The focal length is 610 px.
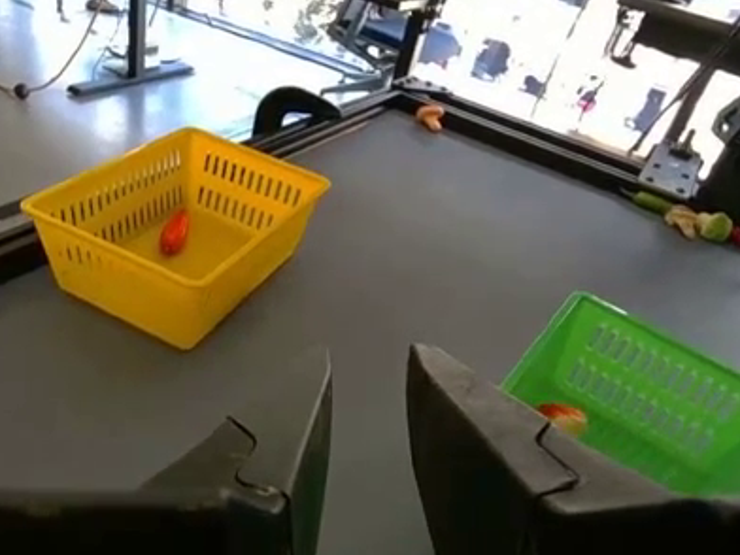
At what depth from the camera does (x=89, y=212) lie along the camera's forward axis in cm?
34.2

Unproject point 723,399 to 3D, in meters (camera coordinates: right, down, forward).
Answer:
(0.179, 0.062, 0.329)

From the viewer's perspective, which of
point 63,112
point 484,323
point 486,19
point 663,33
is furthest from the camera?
point 486,19

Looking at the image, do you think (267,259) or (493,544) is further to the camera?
(267,259)

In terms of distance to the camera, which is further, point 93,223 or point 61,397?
point 93,223

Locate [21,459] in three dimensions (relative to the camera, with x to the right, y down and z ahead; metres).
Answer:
(-0.147, 0.077, 0.245)

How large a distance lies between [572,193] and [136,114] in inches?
97.25

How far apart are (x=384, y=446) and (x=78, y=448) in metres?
0.142

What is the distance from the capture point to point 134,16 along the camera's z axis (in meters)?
2.824

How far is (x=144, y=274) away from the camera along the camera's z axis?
28.6cm

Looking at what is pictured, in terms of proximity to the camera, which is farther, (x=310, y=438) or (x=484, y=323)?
(x=484, y=323)

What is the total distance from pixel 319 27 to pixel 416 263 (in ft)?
10.667

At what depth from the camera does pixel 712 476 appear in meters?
0.328

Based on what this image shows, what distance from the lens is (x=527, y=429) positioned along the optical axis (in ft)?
0.246

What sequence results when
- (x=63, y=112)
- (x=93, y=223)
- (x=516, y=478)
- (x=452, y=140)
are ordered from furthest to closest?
(x=63, y=112) > (x=452, y=140) > (x=93, y=223) > (x=516, y=478)

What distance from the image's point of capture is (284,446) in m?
0.068

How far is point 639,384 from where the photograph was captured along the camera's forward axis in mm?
346

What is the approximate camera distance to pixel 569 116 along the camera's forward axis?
3.090 meters

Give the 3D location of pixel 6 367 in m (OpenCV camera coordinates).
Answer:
(-0.177, 0.044, 0.281)

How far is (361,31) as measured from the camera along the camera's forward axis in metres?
2.972

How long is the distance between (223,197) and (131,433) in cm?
19.8

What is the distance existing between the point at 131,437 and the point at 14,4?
4103 millimetres

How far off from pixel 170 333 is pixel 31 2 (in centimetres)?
408.5
